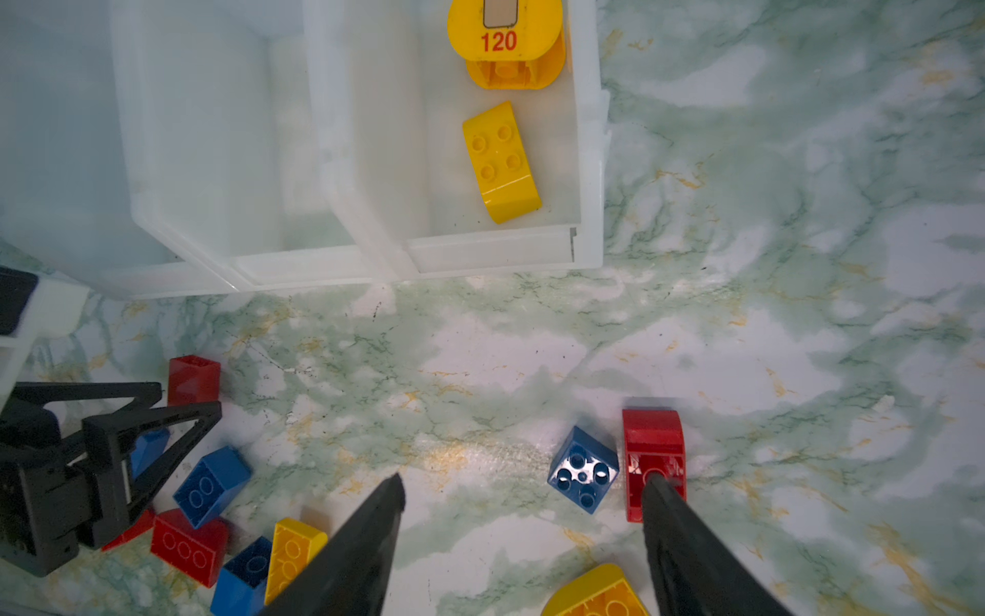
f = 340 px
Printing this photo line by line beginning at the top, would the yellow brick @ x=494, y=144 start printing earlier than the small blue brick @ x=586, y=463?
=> yes
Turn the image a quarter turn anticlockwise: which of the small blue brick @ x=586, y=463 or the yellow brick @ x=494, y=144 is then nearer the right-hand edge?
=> the small blue brick
